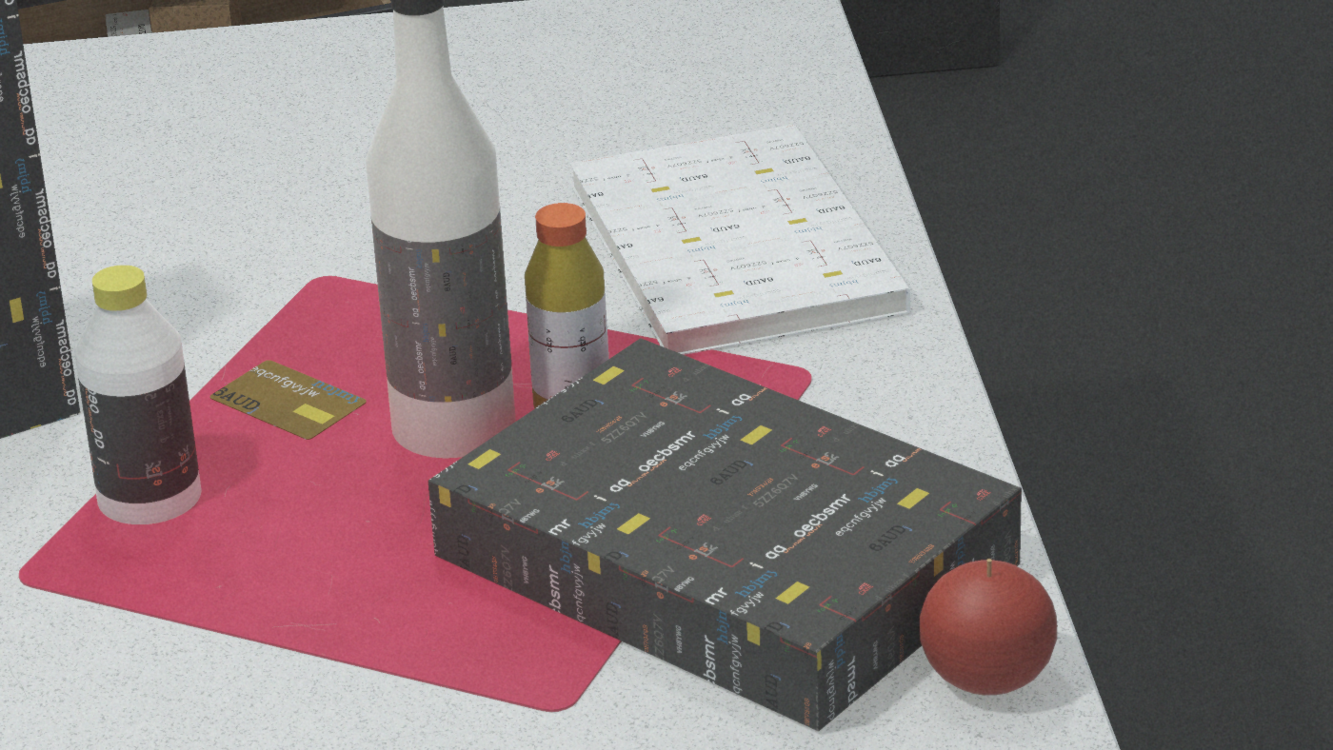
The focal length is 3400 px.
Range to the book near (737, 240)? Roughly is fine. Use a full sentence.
In camera coordinates, the book near (737, 240) has a depth of 2.2 m.
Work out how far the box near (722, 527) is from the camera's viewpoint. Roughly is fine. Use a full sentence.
From the viewpoint of this photo, the box near (722, 527) is 1.9 m away.
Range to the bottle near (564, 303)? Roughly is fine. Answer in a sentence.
The distance between the camera and the bottle near (564, 303) comes out to 2.0 m.
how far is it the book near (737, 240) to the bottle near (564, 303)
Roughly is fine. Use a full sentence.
The distance from the book near (737, 240) to the bottle near (564, 303) is 0.2 m.
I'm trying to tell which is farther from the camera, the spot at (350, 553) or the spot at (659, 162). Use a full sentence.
Of the spot at (350, 553) and the spot at (659, 162), the more distant from the viewpoint is the spot at (659, 162).
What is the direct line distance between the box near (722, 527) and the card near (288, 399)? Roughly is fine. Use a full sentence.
The 3D distance between the box near (722, 527) and the card near (288, 399) comes to 0.4 m.
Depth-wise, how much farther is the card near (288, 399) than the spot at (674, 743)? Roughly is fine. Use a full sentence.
Compared with the spot at (674, 743), the card near (288, 399) is farther from the lens by 0.3 m.
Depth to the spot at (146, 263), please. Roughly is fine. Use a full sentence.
Along the camera's viewing axis, the spot at (146, 263) is 2.3 m out.
